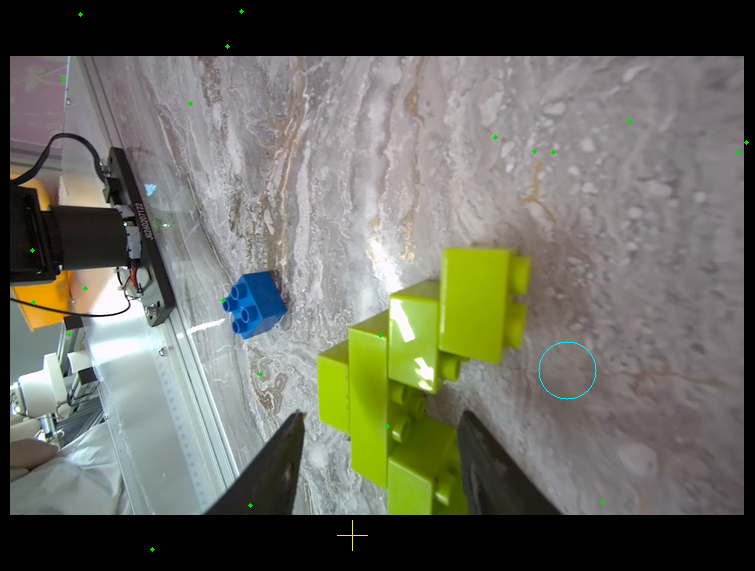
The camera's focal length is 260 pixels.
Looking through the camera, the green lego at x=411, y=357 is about 93mm away.
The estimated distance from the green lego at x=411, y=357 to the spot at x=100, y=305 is 655mm.
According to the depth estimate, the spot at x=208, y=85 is 194mm from the camera.
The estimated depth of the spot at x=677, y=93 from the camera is 72mm.
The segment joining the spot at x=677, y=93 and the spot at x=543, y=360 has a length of 84mm.
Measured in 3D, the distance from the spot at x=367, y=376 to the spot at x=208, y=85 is 231mm.
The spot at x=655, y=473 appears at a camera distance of 85mm.
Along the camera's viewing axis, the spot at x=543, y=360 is 98mm out.
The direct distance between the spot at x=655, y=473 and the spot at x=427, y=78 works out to 157mm.
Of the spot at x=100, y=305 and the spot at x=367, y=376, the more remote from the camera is the spot at x=100, y=305.
